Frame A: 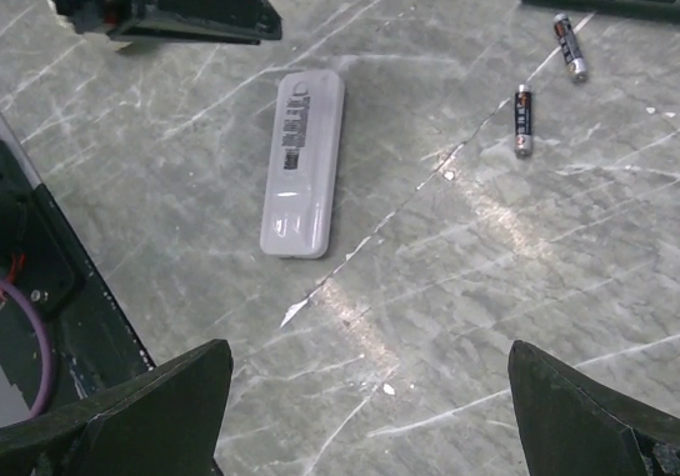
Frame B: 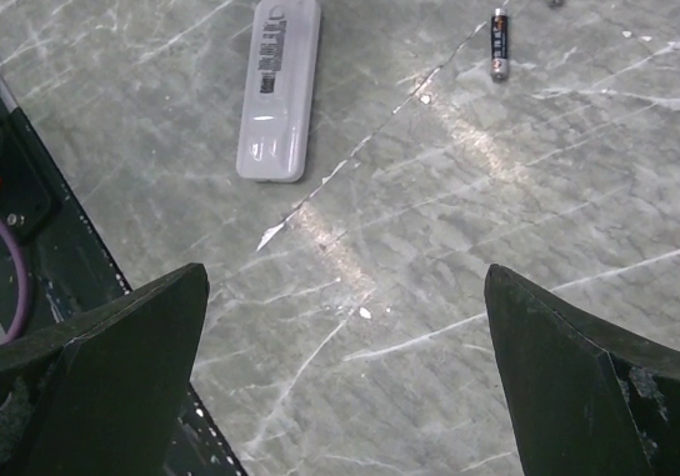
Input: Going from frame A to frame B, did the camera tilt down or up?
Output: down
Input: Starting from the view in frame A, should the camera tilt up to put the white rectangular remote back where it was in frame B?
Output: no
